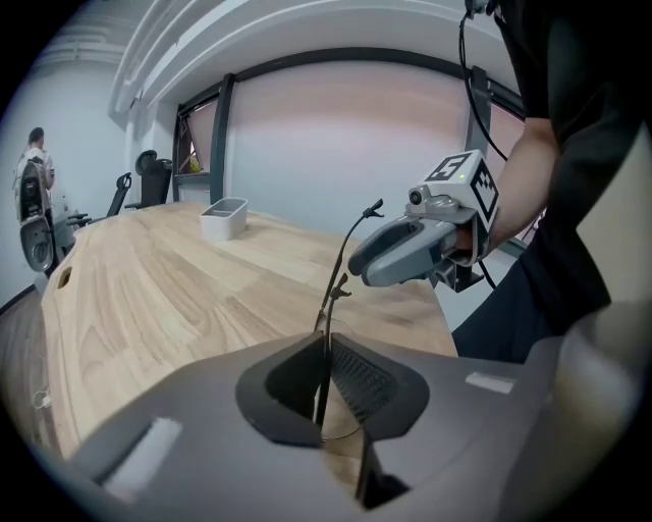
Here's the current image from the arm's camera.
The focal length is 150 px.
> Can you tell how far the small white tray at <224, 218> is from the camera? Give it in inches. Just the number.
13.0
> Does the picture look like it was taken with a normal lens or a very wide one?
It looks like a very wide fisheye lens, with curved lines and dark corners.
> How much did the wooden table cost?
I can't tell the table's price from a photo.
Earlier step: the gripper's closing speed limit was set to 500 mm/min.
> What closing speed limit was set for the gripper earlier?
The closing speed limit was set to 500 mm/min.
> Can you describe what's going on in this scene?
A person in dark clothing stands beside a wooden table, holding a grey device with black-and-white square markers on it. A pale open container sits on the table, and another person is near some office chairs in the background. The gripper the camera is mounted on fills the bottom of the view.
